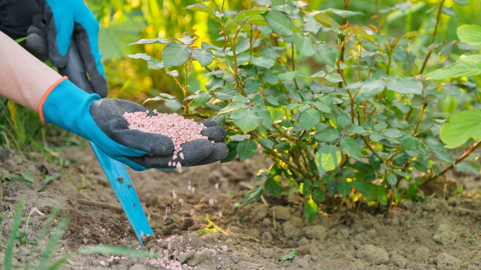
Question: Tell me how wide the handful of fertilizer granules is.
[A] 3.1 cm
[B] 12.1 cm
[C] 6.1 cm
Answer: [C]

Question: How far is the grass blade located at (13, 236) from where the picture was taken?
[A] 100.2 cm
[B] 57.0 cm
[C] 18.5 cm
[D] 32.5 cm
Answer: [B]

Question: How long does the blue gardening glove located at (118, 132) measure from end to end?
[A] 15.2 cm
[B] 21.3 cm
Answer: [B]

